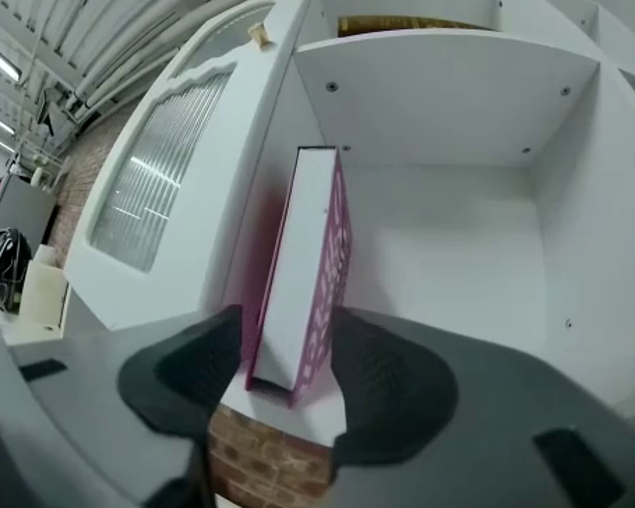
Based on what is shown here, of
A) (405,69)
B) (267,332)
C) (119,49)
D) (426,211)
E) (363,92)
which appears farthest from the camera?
(119,49)

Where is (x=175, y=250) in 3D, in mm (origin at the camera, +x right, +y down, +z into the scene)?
(-96, 1, 125)

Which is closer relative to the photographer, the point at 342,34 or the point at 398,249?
the point at 342,34

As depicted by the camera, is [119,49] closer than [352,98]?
No

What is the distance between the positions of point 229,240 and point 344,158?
0.305 m

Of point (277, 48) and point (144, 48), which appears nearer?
point (277, 48)

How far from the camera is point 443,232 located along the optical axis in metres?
0.326

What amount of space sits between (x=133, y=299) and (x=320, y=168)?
0.172 meters

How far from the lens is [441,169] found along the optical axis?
0.338 metres

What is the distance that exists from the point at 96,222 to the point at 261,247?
0.795 ft

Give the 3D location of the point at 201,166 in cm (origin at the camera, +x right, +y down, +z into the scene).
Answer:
(-8.8, -6.4, 13.5)

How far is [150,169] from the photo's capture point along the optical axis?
17.2 cm

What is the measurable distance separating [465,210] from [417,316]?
0.617ft

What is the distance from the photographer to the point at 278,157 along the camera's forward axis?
16.7cm

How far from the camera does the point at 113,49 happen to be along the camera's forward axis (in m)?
0.575

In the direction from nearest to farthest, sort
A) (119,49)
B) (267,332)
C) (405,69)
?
(267,332), (405,69), (119,49)

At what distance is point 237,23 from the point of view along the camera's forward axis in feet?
0.814

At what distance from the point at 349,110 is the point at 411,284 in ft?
0.892

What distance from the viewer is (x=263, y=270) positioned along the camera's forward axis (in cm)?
15.8

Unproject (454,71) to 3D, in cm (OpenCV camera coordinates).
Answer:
(16.4, -19.0, 16.2)

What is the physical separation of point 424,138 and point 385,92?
4.34 inches

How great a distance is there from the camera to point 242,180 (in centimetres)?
12.9

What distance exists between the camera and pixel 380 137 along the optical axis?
0.965ft
